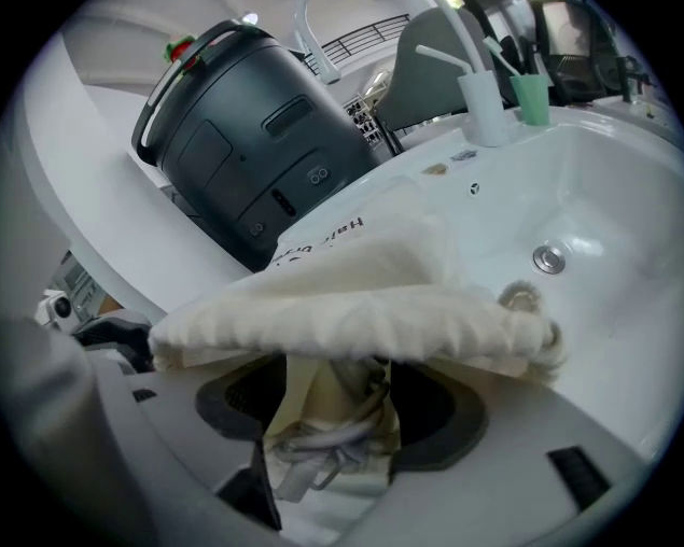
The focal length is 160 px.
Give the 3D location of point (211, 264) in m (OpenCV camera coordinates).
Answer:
(-0.342, -0.023, 0.359)

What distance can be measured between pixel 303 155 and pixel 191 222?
350 millimetres

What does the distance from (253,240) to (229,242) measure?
8.8 centimetres

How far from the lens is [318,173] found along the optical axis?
36.9cm

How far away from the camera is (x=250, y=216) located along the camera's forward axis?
1.353 ft

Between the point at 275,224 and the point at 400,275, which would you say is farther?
the point at 275,224

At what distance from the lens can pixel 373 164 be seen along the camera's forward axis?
397 mm

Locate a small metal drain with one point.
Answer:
(548,257)

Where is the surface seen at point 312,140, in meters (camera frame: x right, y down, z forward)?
(-0.068, -0.317, 0.319)

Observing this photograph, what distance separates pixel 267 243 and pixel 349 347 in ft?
1.592

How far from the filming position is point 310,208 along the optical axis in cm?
41.9

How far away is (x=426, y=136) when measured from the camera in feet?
1.374

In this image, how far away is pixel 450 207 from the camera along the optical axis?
0.587ft

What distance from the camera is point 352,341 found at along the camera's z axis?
6.2 centimetres

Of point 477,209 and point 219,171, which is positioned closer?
point 477,209

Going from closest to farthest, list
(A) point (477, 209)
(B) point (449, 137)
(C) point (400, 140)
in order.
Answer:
(A) point (477, 209)
(B) point (449, 137)
(C) point (400, 140)

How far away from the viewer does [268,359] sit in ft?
0.229

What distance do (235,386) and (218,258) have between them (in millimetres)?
461
